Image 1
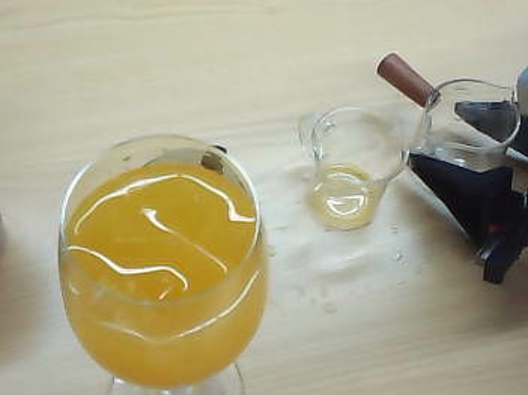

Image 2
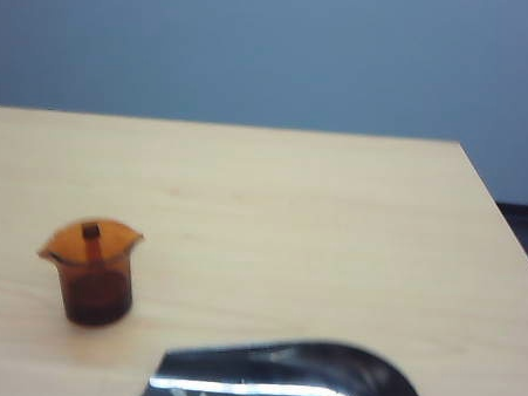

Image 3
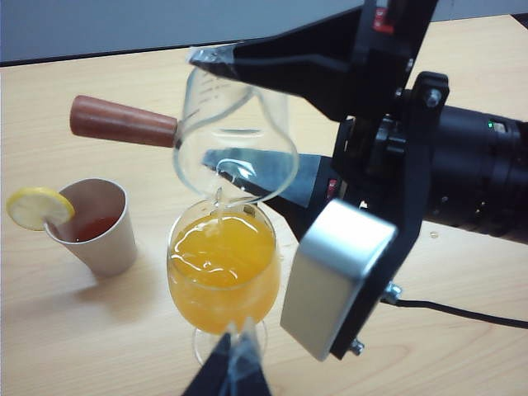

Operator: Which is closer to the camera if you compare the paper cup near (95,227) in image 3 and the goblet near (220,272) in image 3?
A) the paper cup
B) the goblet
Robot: B
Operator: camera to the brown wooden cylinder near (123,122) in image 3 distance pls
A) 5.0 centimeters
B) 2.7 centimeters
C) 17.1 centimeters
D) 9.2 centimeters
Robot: C
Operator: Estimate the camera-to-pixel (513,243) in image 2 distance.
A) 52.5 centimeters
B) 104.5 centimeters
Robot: A
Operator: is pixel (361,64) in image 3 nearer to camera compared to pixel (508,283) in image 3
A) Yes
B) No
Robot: A
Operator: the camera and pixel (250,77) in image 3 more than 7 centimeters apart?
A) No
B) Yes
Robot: B
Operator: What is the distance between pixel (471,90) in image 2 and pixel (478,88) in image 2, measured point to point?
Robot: 2.2 centimeters
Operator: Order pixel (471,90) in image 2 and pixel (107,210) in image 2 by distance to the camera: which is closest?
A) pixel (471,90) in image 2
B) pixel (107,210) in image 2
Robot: B
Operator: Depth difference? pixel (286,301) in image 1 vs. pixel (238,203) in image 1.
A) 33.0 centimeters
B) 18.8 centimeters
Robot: B
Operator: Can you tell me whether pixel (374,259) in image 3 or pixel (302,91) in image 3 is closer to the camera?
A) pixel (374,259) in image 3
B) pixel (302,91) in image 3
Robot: A
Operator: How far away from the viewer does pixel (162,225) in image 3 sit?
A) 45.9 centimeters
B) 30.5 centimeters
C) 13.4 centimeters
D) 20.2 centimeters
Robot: A
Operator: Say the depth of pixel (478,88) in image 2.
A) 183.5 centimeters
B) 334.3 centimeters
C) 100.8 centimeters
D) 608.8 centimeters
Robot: A
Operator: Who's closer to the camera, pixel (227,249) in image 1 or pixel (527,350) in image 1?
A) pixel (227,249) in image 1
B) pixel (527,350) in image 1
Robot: A
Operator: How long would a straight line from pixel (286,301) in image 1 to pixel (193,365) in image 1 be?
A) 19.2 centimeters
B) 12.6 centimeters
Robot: A
